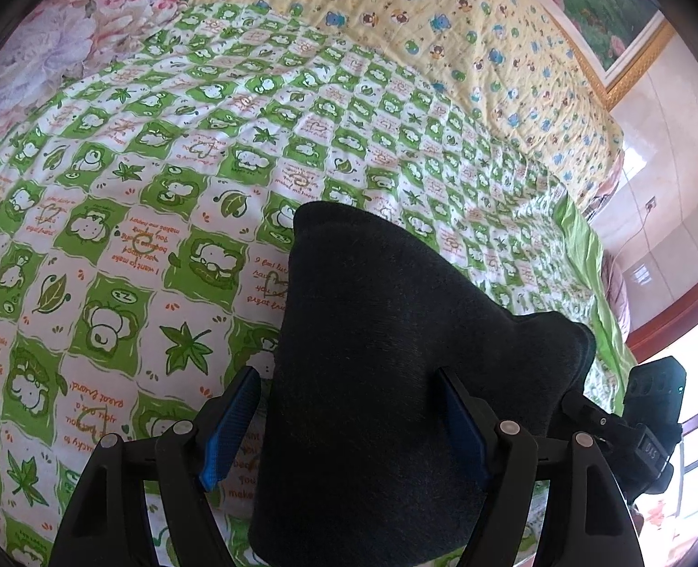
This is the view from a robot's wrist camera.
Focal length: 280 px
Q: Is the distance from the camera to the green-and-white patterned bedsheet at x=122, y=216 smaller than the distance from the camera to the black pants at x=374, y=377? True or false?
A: False
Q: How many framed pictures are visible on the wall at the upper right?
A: There is one framed picture visible on the wall.
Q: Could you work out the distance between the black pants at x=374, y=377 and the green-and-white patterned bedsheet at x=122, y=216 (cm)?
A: They're about 16.4 centimeters apart.
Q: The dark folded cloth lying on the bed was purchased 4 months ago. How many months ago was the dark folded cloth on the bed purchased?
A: The dark folded cloth was purchased 4 months ago.
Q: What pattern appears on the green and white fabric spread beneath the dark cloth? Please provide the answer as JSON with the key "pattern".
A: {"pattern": "checked squares with cartoon figures, leaves, hearts and lettering"}
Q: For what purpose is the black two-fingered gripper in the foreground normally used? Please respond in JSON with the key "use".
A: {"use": "grasping and holding objects"}
